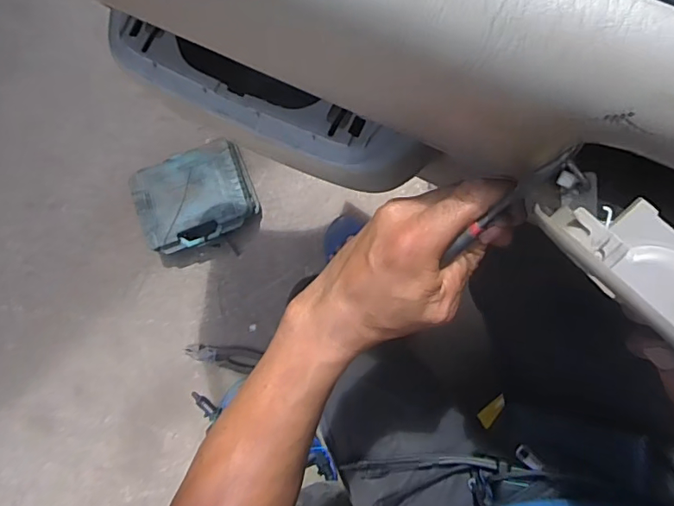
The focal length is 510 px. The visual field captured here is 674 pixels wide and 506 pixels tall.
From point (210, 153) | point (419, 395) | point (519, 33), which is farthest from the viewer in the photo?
point (210, 153)

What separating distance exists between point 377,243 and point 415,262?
1.01 inches

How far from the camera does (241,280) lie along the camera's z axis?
110.5 centimetres

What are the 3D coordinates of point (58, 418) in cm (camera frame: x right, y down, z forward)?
(-62.2, 37.0, 116.5)

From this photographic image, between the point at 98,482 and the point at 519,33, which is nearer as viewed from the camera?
the point at 519,33

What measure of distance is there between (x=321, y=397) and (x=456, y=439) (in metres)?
0.28

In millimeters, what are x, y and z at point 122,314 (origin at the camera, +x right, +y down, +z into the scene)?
(-466, 135, 1133)

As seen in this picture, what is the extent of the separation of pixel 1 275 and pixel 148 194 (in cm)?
41.3

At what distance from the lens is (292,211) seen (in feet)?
3.54

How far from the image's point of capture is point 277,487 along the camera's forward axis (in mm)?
341

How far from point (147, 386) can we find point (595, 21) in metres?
1.12

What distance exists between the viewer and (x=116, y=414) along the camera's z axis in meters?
1.14

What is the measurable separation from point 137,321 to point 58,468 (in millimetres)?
399

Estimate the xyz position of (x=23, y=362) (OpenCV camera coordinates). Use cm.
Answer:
(-70.1, 24.5, 116.9)

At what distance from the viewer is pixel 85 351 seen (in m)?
1.14

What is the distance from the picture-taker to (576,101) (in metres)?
0.19

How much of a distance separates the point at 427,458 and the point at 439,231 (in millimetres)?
348

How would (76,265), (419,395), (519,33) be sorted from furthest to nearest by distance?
(76,265)
(419,395)
(519,33)

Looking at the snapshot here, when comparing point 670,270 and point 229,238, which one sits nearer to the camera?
point 670,270

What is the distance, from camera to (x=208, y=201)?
3.422 feet

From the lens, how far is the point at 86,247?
113.4cm

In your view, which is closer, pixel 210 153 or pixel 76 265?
pixel 210 153

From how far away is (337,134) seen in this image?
0.41 meters
